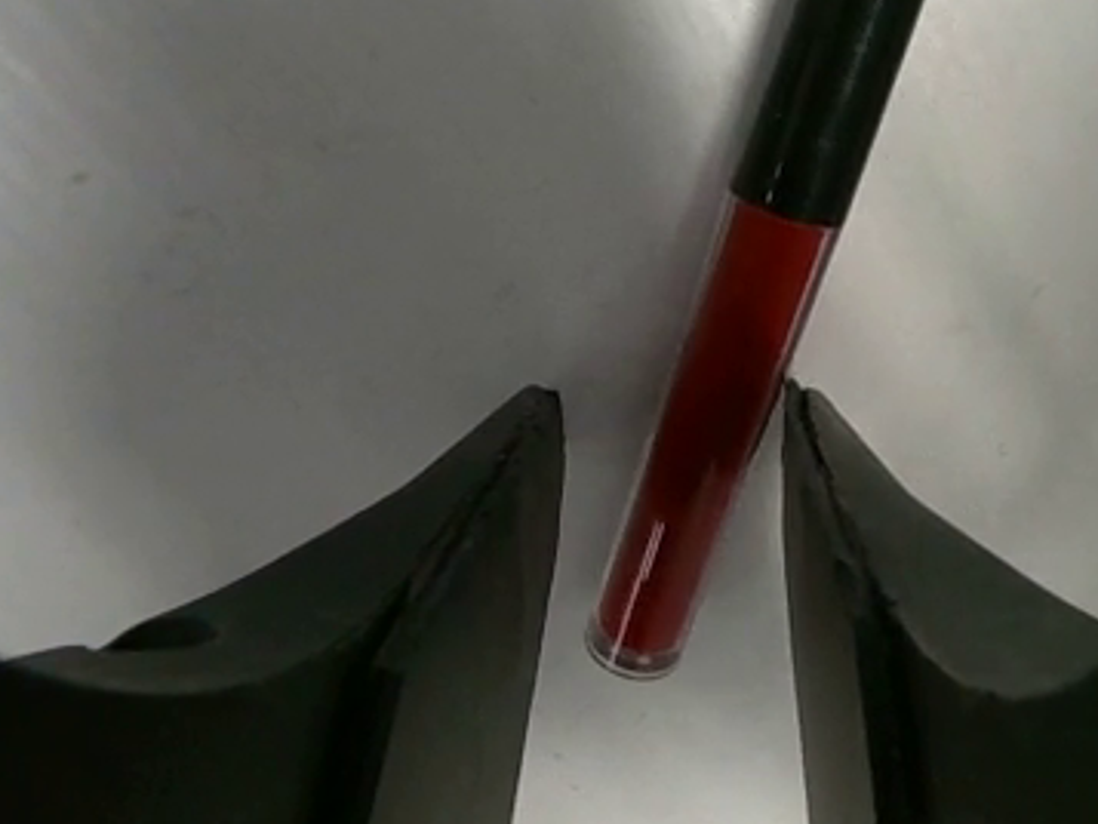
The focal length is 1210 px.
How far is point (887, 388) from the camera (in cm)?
15.6
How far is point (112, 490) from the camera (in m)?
0.144
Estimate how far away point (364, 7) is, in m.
0.126
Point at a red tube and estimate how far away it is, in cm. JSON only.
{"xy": [770, 259], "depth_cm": 13.6}
